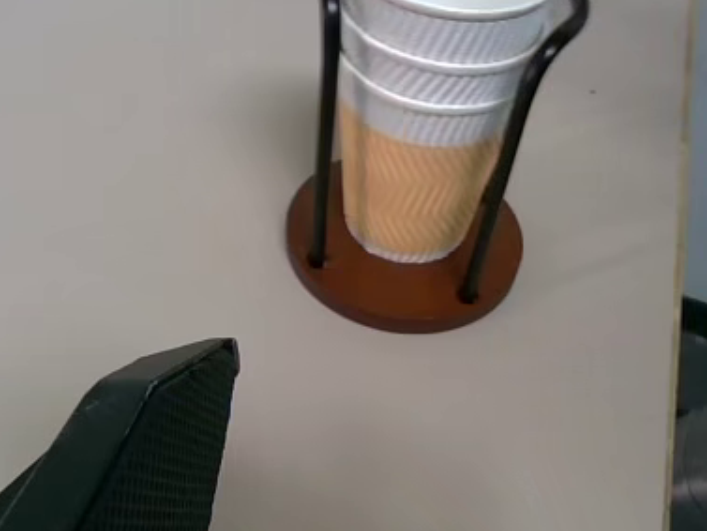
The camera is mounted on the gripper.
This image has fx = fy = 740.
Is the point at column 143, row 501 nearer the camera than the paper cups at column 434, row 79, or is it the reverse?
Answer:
The point at column 143, row 501.
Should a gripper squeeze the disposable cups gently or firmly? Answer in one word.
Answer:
Gently
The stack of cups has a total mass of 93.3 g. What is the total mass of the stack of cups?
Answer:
93.3 g
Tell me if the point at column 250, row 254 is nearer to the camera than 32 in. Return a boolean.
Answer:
True
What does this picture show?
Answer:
A stack of ribbed disposable cups stands in a holder with a round brown base and dark metal rods on a pale tabletop, with a black gripper finger at the lower left.
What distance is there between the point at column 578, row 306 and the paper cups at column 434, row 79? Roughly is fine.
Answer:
5 in.
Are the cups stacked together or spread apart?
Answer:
Stacked together
